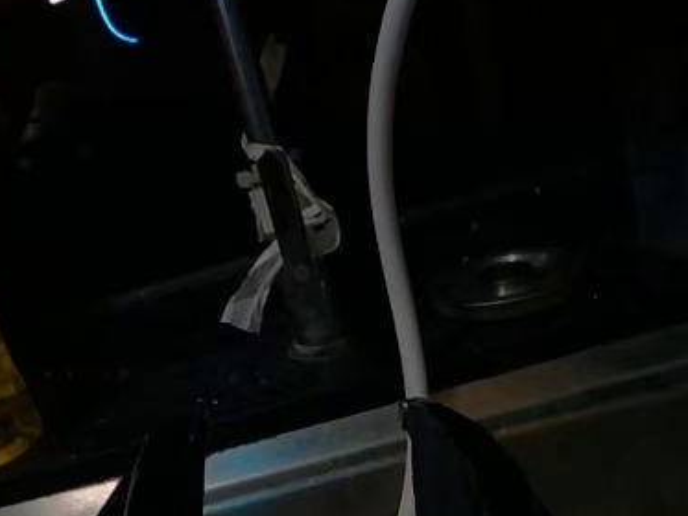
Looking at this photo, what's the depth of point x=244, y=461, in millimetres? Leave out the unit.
365
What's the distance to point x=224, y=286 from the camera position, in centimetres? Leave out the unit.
44.5
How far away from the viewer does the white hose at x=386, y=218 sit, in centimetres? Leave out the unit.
33.5
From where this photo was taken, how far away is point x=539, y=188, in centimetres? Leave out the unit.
46.2
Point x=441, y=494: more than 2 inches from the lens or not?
yes
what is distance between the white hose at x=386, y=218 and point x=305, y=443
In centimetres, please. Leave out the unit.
11.9
